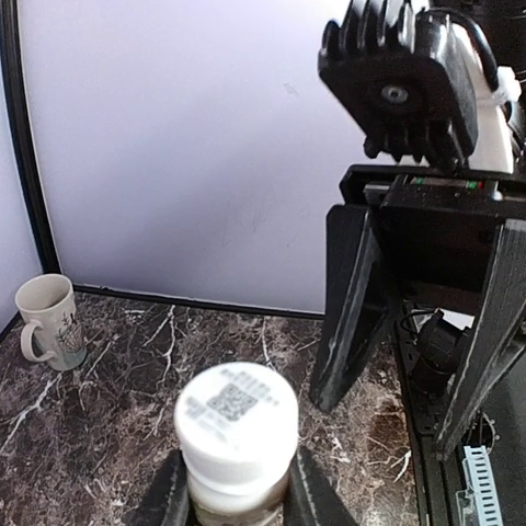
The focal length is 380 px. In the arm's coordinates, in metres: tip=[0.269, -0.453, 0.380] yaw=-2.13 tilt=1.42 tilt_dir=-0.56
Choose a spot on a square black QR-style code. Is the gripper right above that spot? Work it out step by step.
Square black QR-style code: pixel (231, 402)
Going straight down, the gripper lands at: (239, 464)
Offset right in the picture ≈ -0.002 m
Offset up in the picture ≈ -0.002 m
Picture right, in the arm's axes = (cos(yaw), sin(yaw)) = (cos(-2.13), sin(-2.13)) = (-0.531, -0.848)
Picture up, in the arm's axes = (-sin(yaw), cos(yaw)) = (0.848, -0.531)
Move = offset right × picture right + offset up × picture up = -0.002 × (-0.531, -0.848) + (-0.002) × (0.848, -0.531) = (-0.001, 0.003) m
Target = tip + move = (0.269, -0.453) + (-0.001, 0.003) = (0.268, -0.450) m
Length of the move = √((-0.001)² + 0.003²) = 0.003 m
Lined up (within 0.02 m)? 0.003 < 0.02, so yes
